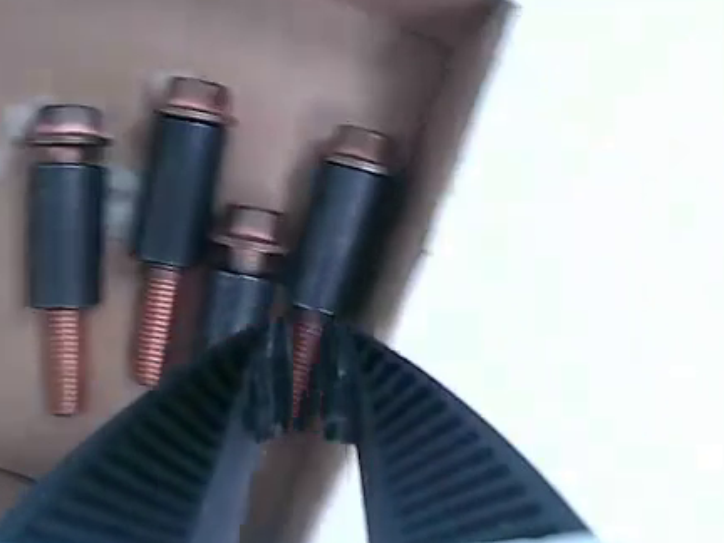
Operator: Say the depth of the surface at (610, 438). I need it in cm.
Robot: 19.4
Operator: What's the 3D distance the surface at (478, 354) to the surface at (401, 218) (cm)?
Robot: 4.4
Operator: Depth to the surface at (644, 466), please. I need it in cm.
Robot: 19.5
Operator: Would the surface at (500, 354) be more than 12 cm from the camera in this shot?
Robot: yep
